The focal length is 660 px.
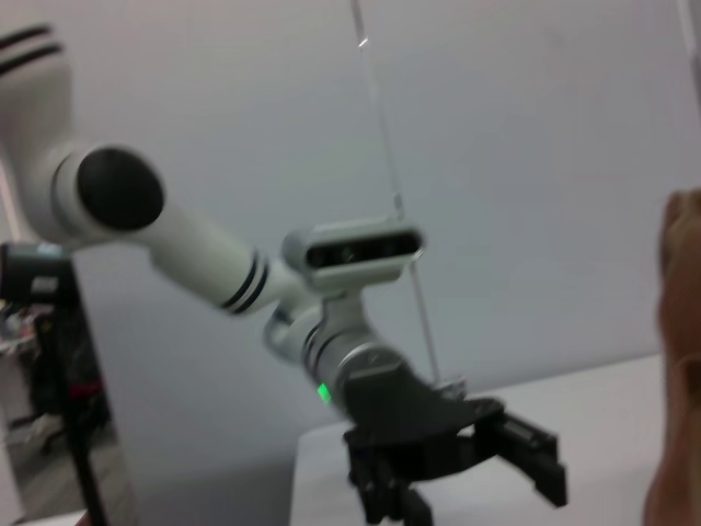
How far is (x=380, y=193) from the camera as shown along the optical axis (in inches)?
32.77

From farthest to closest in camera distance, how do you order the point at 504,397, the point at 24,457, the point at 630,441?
the point at 24,457
the point at 504,397
the point at 630,441

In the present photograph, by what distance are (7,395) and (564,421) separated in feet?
11.525

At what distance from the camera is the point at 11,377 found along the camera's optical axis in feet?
11.479

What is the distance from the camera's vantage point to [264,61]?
817mm

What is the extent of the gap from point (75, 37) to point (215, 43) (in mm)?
166

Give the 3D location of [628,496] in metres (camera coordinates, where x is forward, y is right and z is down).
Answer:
(0.521, 0.210, 0.181)

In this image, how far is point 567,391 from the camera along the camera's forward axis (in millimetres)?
784

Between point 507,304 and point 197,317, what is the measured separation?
15.48 inches

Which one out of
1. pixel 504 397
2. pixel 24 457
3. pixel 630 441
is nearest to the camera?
pixel 630 441

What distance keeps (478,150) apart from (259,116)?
27.6 centimetres

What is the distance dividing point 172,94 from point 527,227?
470mm

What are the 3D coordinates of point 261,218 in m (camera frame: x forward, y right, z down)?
(0.829, -0.121, -0.058)

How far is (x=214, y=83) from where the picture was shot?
32.11 inches

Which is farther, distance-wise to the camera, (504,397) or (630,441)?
(504,397)

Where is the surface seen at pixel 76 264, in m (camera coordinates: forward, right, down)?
(0.826, -0.348, 0.000)

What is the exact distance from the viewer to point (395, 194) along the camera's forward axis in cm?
83.3

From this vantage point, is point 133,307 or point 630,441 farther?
point 133,307

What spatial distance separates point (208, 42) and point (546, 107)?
42.3 centimetres

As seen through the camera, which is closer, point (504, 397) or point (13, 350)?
point (504, 397)

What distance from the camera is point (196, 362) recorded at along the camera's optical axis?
83.9 centimetres

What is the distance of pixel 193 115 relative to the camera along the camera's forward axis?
0.817 metres

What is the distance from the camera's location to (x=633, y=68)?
2.732ft
